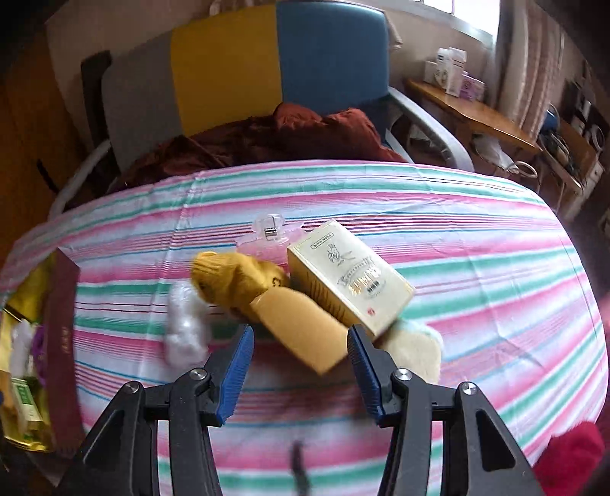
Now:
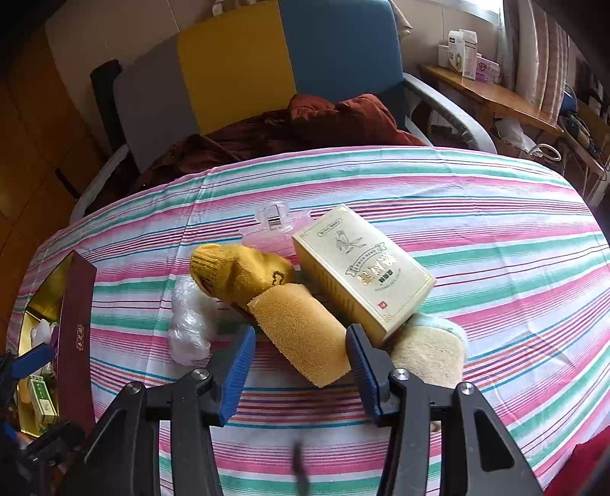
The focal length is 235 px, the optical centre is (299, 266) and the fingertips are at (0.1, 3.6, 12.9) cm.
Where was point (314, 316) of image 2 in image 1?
[315, 319]
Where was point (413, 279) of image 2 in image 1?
[397, 290]
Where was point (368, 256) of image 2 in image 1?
[357, 268]
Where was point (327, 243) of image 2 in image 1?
[320, 255]
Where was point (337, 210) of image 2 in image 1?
[329, 224]
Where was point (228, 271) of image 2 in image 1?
[230, 277]
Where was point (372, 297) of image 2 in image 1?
[361, 305]
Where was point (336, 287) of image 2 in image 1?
[327, 294]
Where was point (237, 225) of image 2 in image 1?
[227, 232]
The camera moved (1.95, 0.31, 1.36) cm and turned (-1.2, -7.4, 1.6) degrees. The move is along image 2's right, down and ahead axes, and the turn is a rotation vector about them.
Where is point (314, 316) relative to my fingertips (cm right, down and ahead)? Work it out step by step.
Same point in image 1: (315, 319)
Lens distortion: small
Without the rotation = (315, 319) rotated by (1.2, 7.4, -1.6) degrees = (347, 314)
Disparity in x = 347 - 314 = 33 px
Pixels from centre = 347 - 299 = 48 px
Depth = (focal length * move right - pixels from centre * move ahead) / disparity = (235 * 1.95 - 48 * 1.36) / 33 = (458.25 - 65.28) / 33 = 392.97 / 33 = 11.9 cm
Right of the camera = (x - centre x) * depth / focal length = (314 - 299) * 11.9 / 235 = 0.8 cm
Down from the camera = (y - centre y) * depth / focal length = (316 - 266) * 11.9 / 235 = 2.5 cm
From the fingertips = (right, down, depth) - fingertips = (0.8, 2.5, 11.9) - (0.1, 3.6, 12.9) = (0.7, -1.1, -1.0) cm
Would closing now pinch that exact spot? maybe
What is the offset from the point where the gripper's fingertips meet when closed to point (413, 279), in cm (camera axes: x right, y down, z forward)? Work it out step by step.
Same point in image 1: (397, 290)
Lens distortion: too large to triangulate
Estimated depth ≈ 13.8 cm
Right of the camera ≈ 7.3 cm
Down from the camera ≈ 0.9 cm
From the fingertips = (right, down, depth) - fingertips = (7.3, 0.9, 13.8) - (0.1, 3.6, 12.9) = (7.2, -2.7, 0.9) cm
Would closing now pinch that exact spot? no
